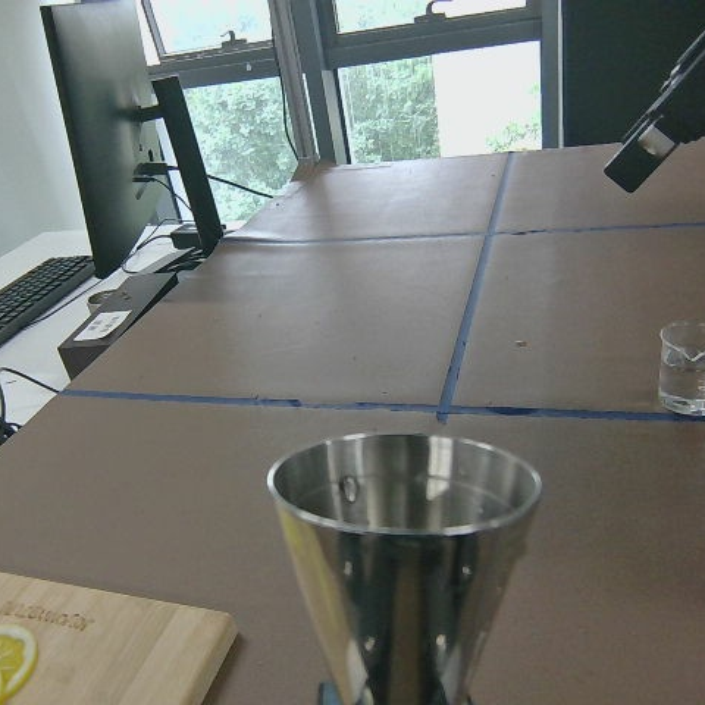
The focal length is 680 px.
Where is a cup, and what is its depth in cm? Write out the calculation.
Location: (693, 351)
Endpoints: (694, 415), (697, 322)
Size in pixels = sqrt((697 - 694)^2 + (415 - 322)^2) = 93 px
Real size ≈ 7.1 cm
Distance from the camera = focal length * real size / size in pixels = 680 * 7.1 / 93 = 51.9 cm
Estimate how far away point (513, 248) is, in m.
0.848
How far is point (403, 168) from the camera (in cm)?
124.4
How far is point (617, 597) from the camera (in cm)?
39.2
